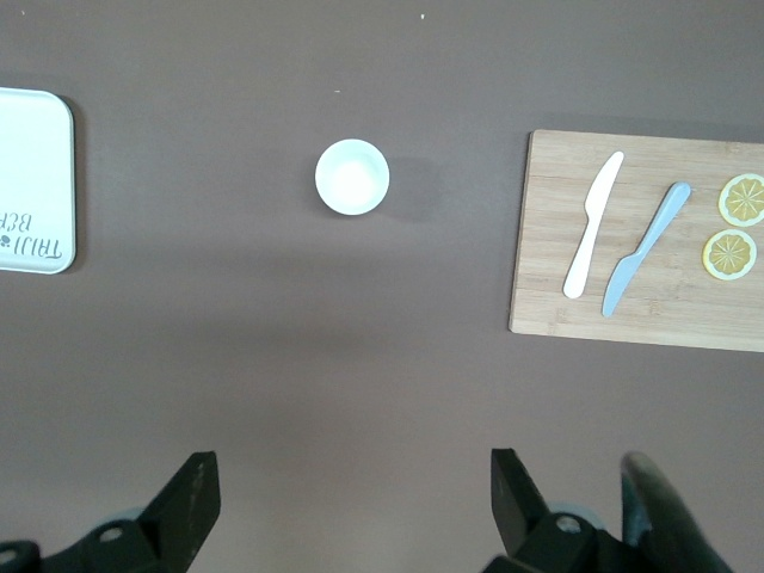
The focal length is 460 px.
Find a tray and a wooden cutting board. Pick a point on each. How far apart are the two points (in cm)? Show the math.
Tray: pixel (37, 155), depth ≈ 56.5 cm
Wooden cutting board: pixel (548, 239), depth ≈ 54.0 cm
Difference across the image ≈ 63.0 cm
Depth difference = 56.5 − 54.0 = 2.5 cm
Total distance = √(difference across the image² + depth difference²) = √(63.0² + 2.5²) = 63.0 cm
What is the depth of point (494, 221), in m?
0.554
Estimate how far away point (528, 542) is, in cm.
10.0
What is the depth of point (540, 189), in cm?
53.3
